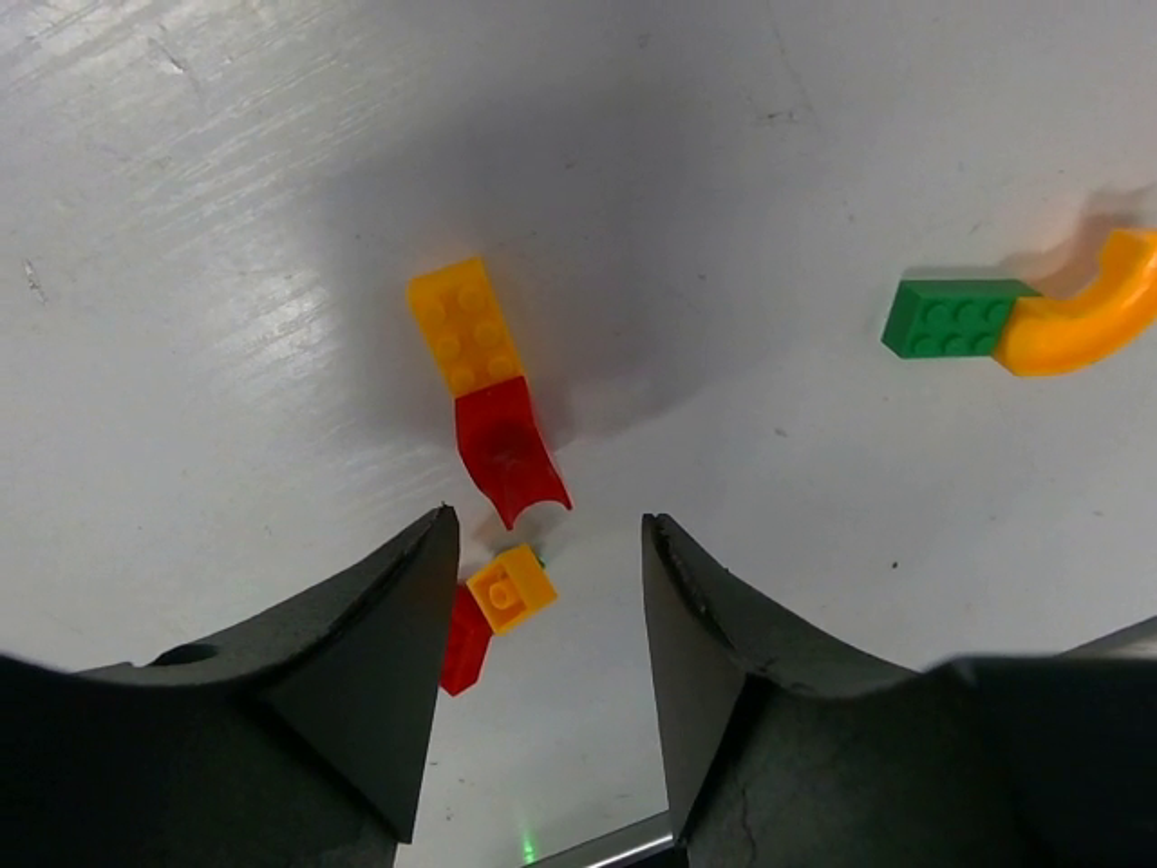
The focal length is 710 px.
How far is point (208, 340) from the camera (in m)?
0.142
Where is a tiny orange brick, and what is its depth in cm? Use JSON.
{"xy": [512, 588], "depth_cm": 17.5}
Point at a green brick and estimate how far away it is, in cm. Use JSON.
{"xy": [953, 317], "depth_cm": 15.9}
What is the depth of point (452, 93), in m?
0.124
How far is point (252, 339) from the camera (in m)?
0.143
